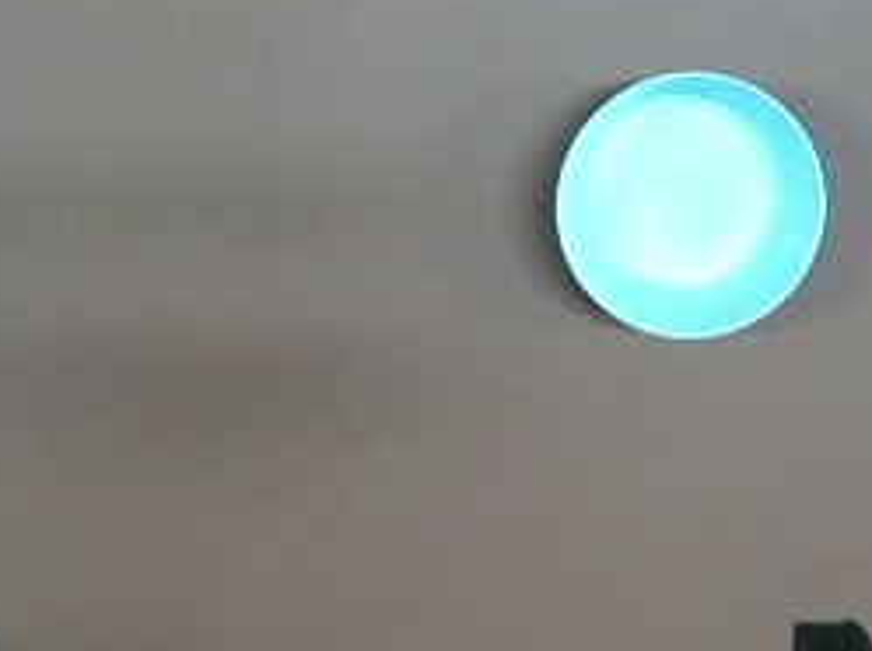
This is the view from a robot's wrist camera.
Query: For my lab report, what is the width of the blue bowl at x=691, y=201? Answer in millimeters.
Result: About 121 mm
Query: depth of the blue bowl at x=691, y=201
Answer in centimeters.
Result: About 64.0 cm
